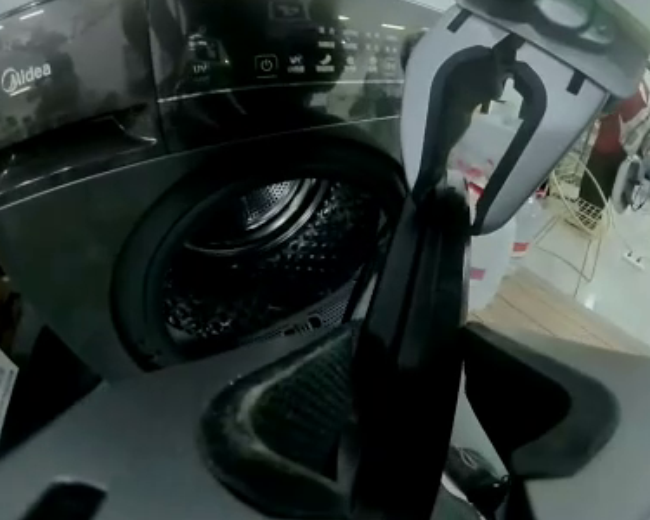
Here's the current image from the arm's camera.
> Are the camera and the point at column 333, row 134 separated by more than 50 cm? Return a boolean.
False
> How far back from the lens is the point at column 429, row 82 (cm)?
10.9 cm.
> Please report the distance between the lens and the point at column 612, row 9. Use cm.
2.8 cm.
